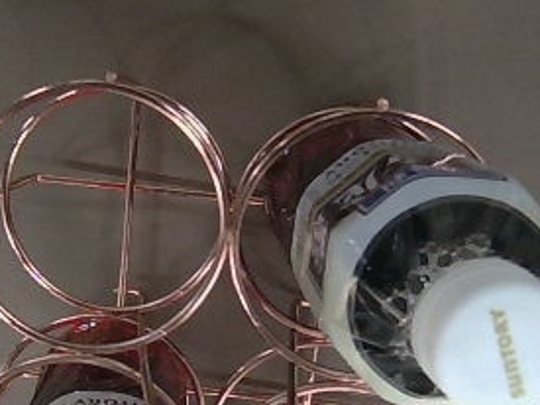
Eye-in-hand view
Find the real distance, not the image one, between pixel [71, 358] and pixel [30, 232].
Options: 4.2 centimetres | 8.0 centimetres
Answer: 8.0 centimetres
Estimate the real-world distance between pixel [83, 93] and pixel [297, 128].
Options: 6.5 centimetres | 19.9 centimetres | 13.7 centimetres | 9.5 centimetres
Answer: 9.5 centimetres
closer one? pixel [128, 185] / pixel [493, 356]
Options: pixel [493, 356] | pixel [128, 185]
Answer: pixel [493, 356]
whats closer to the camera pixel [423, 231] or pixel [30, 232]
Options: pixel [423, 231] | pixel [30, 232]
Answer: pixel [423, 231]
What's the length of the vector from pixel [128, 185] to pixel [493, 356]?
Options: 24.3 centimetres | 57.3 centimetres | 37.3 centimetres
Answer: 24.3 centimetres
